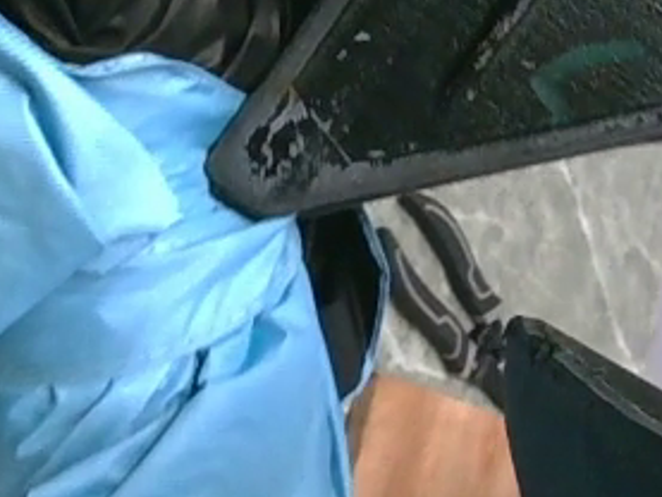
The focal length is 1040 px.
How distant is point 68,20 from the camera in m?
0.131

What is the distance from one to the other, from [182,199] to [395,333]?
0.410 meters

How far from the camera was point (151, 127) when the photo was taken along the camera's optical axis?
14.0 cm

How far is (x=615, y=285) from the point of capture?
2.332ft

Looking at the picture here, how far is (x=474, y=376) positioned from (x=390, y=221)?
112 mm

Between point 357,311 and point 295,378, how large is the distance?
0.028m

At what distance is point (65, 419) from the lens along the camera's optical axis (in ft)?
0.476

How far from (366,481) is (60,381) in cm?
39.8

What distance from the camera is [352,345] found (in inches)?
7.15

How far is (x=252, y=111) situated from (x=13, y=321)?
0.148 feet

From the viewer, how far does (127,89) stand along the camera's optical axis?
0.136 meters

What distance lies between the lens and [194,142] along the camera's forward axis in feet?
0.482

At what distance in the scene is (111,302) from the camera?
0.461ft

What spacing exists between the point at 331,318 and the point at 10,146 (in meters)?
0.068

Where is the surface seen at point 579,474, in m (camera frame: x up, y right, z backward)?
(-0.025, 0.027, -0.120)

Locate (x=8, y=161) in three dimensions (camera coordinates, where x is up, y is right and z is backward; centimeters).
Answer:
(1.1, -4.1, -12.7)

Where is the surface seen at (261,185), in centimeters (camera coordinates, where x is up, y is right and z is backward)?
(0.9, -1.1, -15.2)

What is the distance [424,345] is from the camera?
56.7 centimetres
